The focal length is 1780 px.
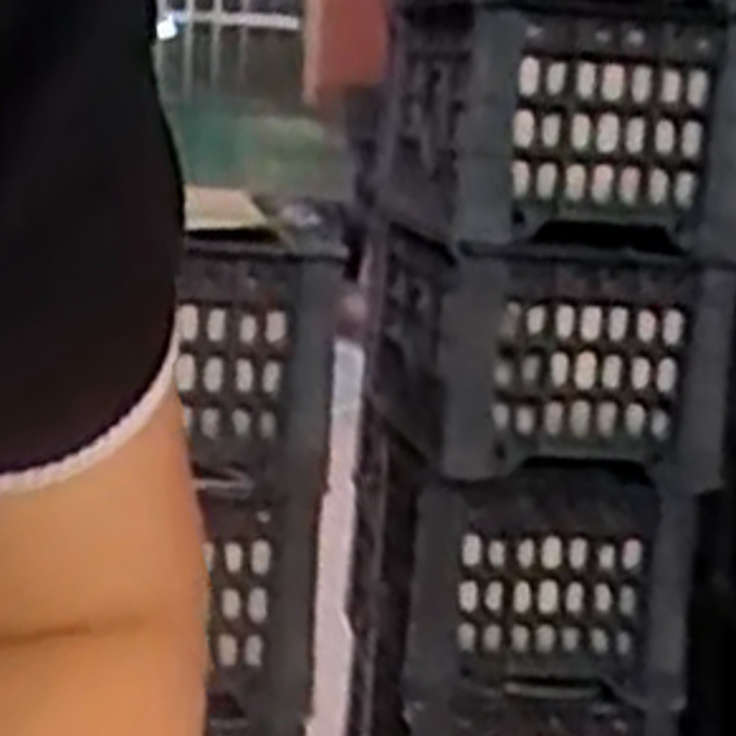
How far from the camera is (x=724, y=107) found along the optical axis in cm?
117.4

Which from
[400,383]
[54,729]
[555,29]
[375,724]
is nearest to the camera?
[54,729]

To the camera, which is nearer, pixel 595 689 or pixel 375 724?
pixel 595 689

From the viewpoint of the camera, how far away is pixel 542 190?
3.992ft

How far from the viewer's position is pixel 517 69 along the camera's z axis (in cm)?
116.1

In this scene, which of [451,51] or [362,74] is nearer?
[451,51]

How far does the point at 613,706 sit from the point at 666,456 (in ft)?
0.632

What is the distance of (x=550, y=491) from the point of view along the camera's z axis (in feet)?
4.110

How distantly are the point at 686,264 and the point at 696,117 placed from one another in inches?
3.83

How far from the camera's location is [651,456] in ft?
4.037

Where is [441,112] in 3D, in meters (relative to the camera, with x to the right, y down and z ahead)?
(0.052, -0.183, 1.296)

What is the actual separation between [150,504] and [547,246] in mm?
885

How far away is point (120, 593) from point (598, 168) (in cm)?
89.7

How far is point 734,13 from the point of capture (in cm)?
119.1

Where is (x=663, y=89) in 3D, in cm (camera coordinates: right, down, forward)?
(19.3, -18.2, 119.4)

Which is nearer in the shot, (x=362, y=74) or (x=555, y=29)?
(x=555, y=29)

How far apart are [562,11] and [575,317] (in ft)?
0.673

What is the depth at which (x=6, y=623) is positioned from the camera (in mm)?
347

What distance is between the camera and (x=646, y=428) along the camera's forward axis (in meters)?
1.231

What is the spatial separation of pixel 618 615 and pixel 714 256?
0.856 feet

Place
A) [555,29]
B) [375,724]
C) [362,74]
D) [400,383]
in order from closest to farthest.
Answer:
1. [555,29]
2. [400,383]
3. [375,724]
4. [362,74]

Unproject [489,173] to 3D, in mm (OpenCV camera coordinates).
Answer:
(79, -127, 1185)

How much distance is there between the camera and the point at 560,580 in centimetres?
126.6
